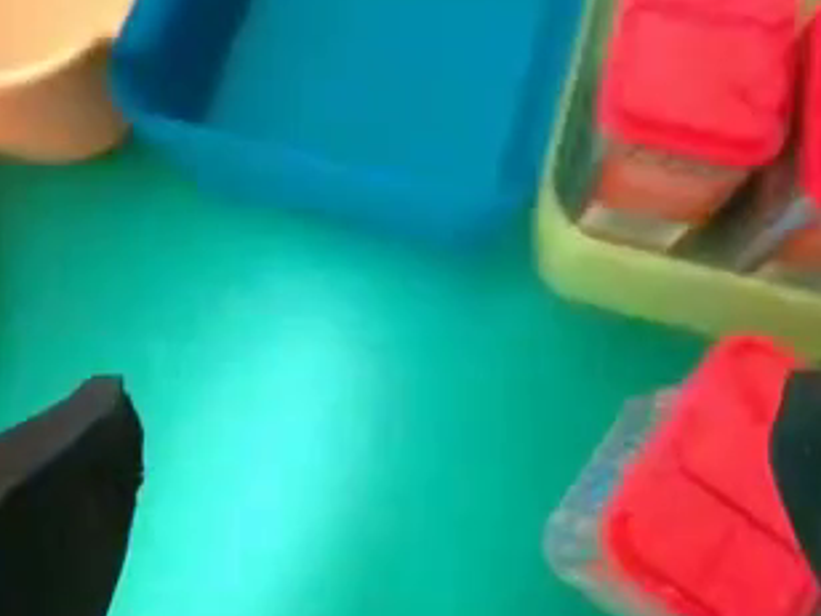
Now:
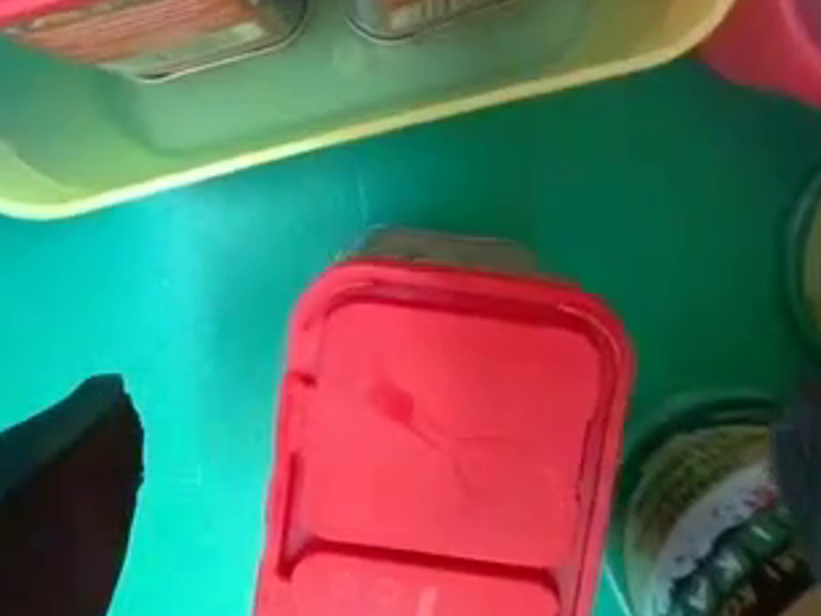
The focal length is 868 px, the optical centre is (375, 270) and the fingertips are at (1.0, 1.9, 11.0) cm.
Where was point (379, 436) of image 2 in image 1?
[737, 423]
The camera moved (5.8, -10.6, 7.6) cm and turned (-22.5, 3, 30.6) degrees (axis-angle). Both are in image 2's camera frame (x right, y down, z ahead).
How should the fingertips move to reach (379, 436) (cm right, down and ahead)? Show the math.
Same point in image 1: (737, 423)
Lens distortion: small
Corrected for the turn = (737, 423) rotated by (22.5, -3, -30.6) degrees = (639, -109)
Parallax in y = -109 - 436 = -545 px
Pixels from centre = -109 - 270 = -379 px
Depth = (focal length · move down - pixels from centre · move ahead) / parallax = (868 · (-10.6) - (-379) · 7.6) / (-545) = (-9200.8 - (-2880.4)) / (-545) = -6320.4 / (-545) = 11.6 cm
Right of the camera = (x - centre x) · depth / focal length = (379 - 375) · 11.6 / 868 = 0.1 cm
Down from the camera = (y - centre y) · depth / focal length = (436 - 270) · 11.6 / 868 = 2.2 cm
From the fingertips = (right, down, depth) - fingertips = (0.1, 2.2, 11.6) - (1.0, 1.9, 11.0) = (-0.9, 0.3, 0.6) cm
Would the fingertips close on that exact spot? yes
